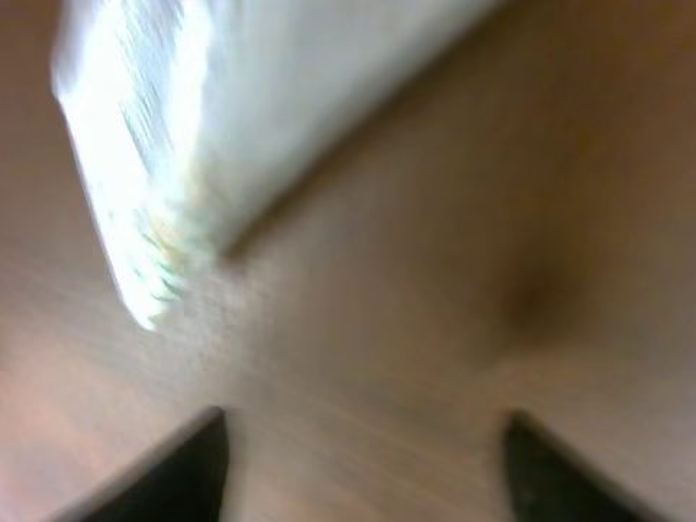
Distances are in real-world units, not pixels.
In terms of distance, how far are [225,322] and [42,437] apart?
0.614 ft

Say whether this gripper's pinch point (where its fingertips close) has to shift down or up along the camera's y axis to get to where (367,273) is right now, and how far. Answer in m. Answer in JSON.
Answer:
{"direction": "up", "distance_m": 0.031}

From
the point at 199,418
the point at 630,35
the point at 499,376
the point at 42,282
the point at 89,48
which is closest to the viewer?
the point at 630,35

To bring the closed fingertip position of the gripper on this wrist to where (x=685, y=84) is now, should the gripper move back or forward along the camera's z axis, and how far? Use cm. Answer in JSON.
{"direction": "back", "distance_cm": 2.0}

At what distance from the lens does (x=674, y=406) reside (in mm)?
93

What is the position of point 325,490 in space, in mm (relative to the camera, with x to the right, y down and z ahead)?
(-7, 77, 158)

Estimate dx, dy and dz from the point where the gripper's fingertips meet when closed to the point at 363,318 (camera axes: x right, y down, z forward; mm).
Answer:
(1, -19, 30)

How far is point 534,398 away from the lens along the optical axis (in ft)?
0.354

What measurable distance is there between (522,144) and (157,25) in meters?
0.098

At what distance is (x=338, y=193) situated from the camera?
116 mm

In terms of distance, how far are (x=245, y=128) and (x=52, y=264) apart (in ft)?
0.407

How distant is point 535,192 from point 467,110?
2.1 cm

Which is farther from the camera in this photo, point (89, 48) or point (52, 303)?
point (52, 303)

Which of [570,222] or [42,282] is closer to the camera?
[570,222]

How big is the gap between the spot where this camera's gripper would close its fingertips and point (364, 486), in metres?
0.064

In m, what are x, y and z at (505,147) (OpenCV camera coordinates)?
(0.031, -0.023, 0.092)

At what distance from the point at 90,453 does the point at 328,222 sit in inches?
8.02

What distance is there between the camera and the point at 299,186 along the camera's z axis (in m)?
0.121

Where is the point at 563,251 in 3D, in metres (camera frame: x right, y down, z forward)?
(0.044, -0.002, 0.094)

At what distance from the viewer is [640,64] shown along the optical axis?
77 mm

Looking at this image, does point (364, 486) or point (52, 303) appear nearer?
point (364, 486)

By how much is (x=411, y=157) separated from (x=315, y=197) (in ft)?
0.093

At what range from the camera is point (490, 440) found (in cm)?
11.8

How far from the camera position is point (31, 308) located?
21.8 cm

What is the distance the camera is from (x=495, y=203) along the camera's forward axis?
0.097 meters

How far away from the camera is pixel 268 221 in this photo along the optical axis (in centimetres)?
13.0

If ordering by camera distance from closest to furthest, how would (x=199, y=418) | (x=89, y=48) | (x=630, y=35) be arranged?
1. (x=630, y=35)
2. (x=89, y=48)
3. (x=199, y=418)
